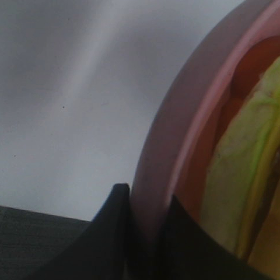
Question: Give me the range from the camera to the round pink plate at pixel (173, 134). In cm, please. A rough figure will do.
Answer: 8 cm.

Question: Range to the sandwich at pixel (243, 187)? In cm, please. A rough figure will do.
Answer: 12 cm.

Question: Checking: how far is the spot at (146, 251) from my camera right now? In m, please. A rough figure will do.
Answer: 0.09 m.

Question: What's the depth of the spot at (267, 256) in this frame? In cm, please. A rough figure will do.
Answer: 11 cm.

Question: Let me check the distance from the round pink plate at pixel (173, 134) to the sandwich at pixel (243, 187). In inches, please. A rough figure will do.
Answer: 2 in.

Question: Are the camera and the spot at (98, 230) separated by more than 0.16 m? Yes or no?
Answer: No.

